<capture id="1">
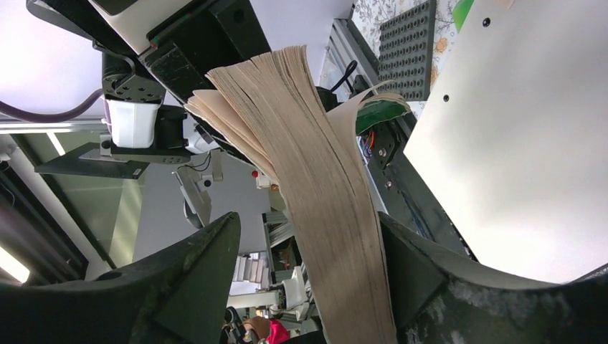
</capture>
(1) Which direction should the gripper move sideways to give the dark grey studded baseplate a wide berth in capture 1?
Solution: left
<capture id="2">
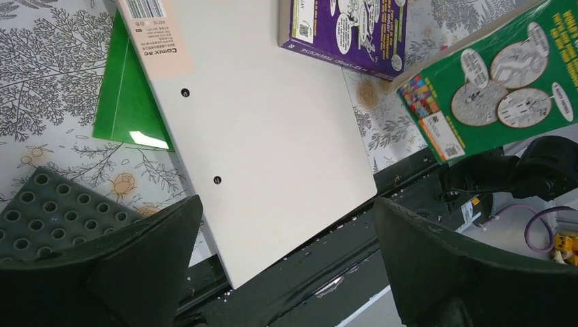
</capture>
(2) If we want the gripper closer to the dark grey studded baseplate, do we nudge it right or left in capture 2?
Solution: left
